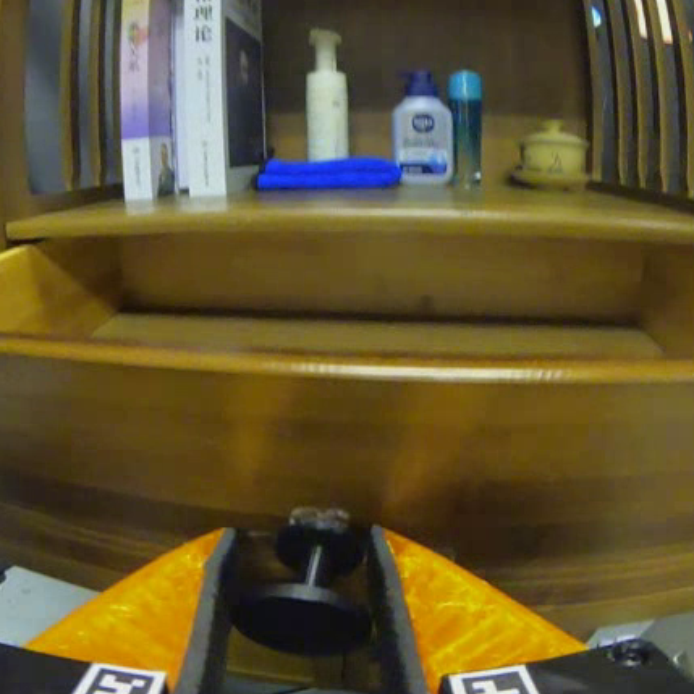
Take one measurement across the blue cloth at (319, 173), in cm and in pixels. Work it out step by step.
Physical size ≈ 13.1 cm
Endpoints: (261, 173), (398, 173)
Size in pixels = 398 - 261 = 137 px
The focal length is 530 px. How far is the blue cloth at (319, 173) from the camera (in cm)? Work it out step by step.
Distance from the camera = focal length · physical size / size in pixels = 530 · 13.1 / 137 = 50.7 cm
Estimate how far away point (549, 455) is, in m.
0.128
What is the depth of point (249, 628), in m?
0.115
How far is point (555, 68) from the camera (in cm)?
54.8
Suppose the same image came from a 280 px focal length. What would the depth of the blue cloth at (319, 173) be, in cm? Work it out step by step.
Distance from the camera = focal length · physical size / size in pixels = 280 · 13.1 / 137 = 26.8 cm
